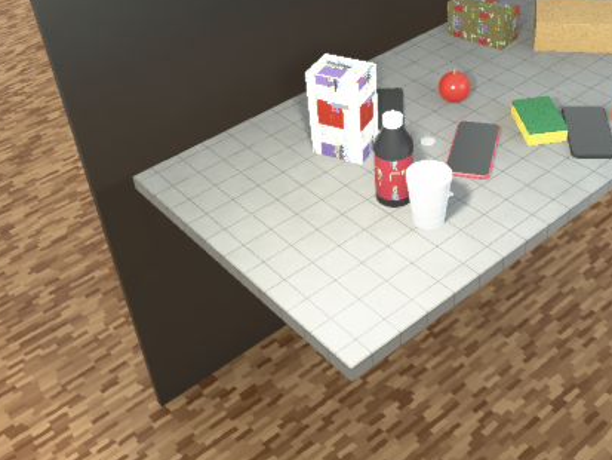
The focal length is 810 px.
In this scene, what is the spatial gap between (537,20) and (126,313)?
1411 millimetres

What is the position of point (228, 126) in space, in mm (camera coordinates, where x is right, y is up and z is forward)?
(-171, 229, 1802)

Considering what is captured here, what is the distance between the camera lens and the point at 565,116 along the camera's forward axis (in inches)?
56.94

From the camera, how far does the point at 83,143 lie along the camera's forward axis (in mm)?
1589

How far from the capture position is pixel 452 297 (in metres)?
1.160

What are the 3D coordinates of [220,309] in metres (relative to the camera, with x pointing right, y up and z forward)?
(-0.216, -0.199, 2.078)

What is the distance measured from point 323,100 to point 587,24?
610 millimetres

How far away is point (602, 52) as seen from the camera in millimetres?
1617

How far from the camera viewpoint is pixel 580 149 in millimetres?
1369

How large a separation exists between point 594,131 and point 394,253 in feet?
1.512

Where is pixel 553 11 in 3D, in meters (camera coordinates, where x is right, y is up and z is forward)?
(0.510, 0.450, 1.638)

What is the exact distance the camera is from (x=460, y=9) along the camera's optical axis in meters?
1.672

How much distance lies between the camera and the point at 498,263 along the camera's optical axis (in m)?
1.202

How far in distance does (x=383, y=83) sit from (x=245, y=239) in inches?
19.86

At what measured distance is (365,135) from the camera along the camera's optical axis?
54.44 inches

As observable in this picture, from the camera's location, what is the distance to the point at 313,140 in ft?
4.677

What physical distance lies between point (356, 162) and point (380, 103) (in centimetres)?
18.5
